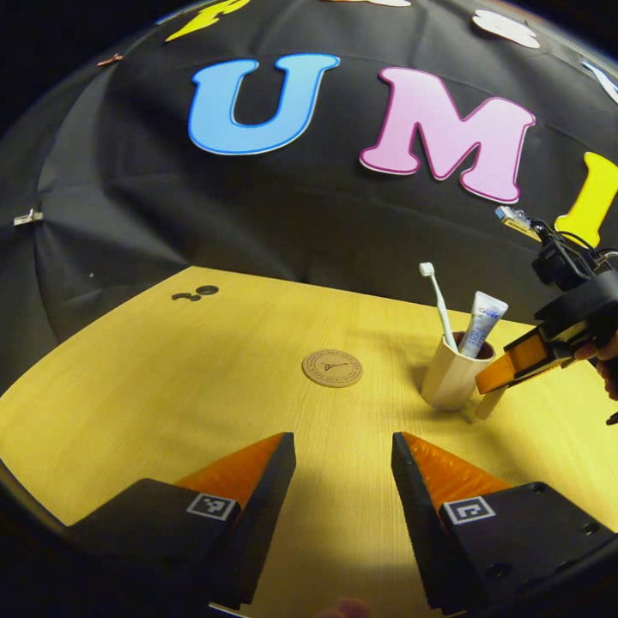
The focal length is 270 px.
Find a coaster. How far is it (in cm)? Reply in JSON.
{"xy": [332, 367], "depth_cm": 40.4}
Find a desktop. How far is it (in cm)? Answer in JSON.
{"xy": [144, 386], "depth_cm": 27.9}
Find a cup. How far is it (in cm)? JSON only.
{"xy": [448, 378], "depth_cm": 33.0}
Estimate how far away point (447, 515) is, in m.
0.062
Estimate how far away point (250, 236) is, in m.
0.591
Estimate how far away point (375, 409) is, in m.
0.335
